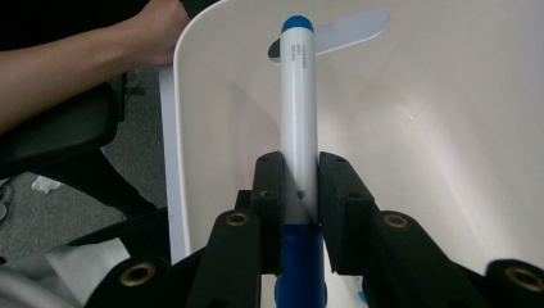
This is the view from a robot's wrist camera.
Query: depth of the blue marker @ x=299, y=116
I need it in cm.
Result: 11.3 centimetres
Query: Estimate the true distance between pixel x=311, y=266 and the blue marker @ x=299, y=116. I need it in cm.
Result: 5.6 centimetres
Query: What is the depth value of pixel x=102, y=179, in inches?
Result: 16.3 inches
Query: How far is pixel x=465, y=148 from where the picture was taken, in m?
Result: 0.216 metres
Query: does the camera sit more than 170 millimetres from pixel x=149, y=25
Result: Yes
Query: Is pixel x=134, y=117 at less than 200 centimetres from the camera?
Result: Yes
